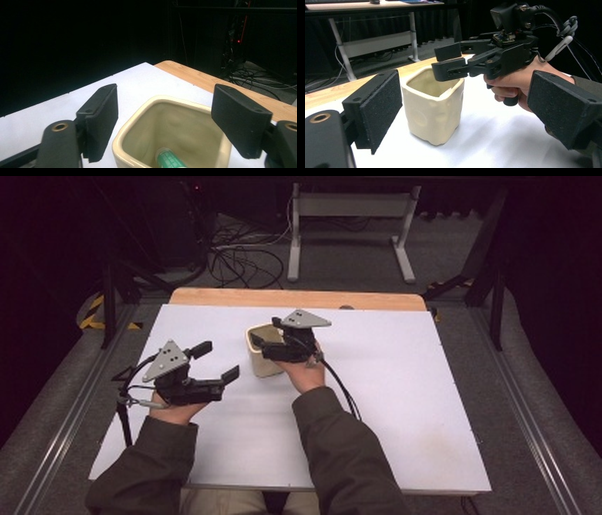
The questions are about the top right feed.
Input: How far does the cup near [432, 105] lie from the point of view of this shot?
Output: The depth is 8 inches.
Input: How far does the spot at pixel [474, 75] lie from the point of view of this shot?
Output: The depth is 7 inches.
Input: How far does the spot at pixel [438, 33] lie from the point of view of this shot?
Output: The depth is 104 inches.
Input: How far does the spot at pixel [538, 58] lie from the point of view of this shot?
Output: The depth is 8 inches.
